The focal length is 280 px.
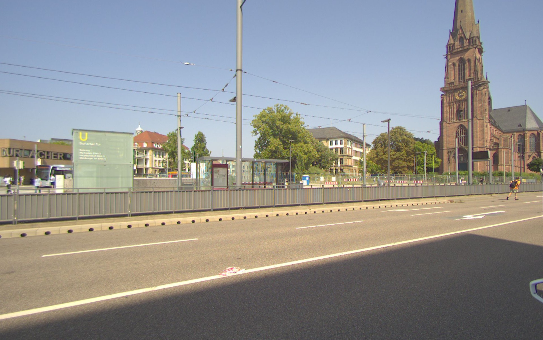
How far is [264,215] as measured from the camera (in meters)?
11.0

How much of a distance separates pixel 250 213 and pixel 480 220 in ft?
26.1

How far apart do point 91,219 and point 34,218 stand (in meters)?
1.52

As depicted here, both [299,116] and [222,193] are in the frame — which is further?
[299,116]

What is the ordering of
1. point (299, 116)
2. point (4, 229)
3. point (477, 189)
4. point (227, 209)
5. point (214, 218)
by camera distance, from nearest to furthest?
point (4, 229)
point (214, 218)
point (227, 209)
point (477, 189)
point (299, 116)

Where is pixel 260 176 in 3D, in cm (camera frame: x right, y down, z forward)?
(-113, 33, 2439)

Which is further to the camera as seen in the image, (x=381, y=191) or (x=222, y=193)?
(x=381, y=191)

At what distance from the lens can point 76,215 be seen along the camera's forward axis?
8752 mm

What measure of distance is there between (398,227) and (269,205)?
5.56m

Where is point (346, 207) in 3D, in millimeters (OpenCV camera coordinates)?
(3613, 1702, 13779)

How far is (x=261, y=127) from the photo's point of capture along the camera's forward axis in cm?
7087

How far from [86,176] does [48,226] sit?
11424 millimetres

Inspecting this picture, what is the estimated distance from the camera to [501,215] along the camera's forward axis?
10.5 m

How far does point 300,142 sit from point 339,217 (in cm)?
6716

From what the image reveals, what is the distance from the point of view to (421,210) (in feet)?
39.9

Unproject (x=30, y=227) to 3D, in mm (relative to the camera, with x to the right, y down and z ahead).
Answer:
(-6591, 1454, 7546)

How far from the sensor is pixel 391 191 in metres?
16.8

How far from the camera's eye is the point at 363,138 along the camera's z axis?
3093 cm

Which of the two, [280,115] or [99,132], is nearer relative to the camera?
[99,132]

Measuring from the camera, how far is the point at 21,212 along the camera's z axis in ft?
25.9

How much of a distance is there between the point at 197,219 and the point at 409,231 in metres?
6.75

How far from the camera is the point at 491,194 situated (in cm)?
2251

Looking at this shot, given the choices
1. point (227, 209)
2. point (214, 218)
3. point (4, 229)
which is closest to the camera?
point (4, 229)
